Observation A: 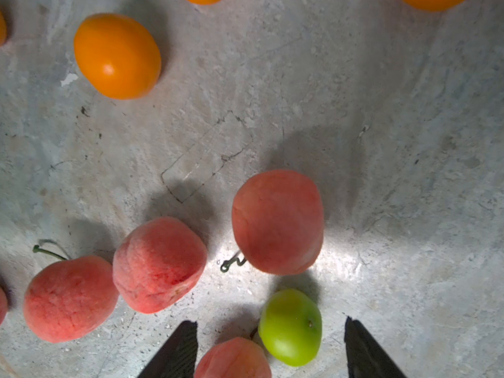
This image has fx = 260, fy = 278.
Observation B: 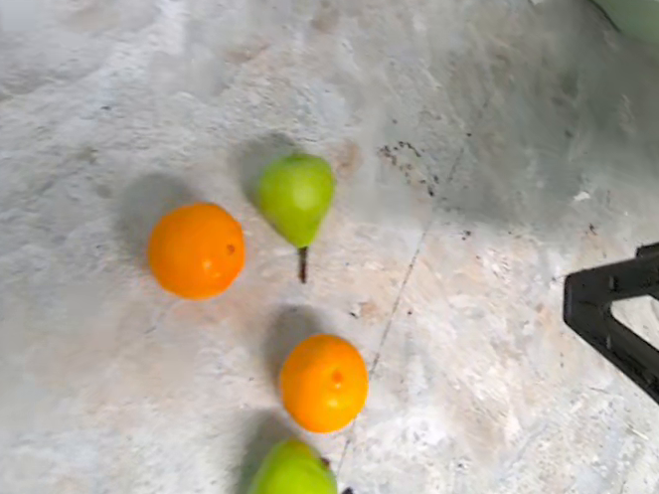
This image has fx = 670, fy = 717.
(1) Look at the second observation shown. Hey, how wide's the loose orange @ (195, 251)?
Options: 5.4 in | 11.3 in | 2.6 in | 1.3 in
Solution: 1.3 in
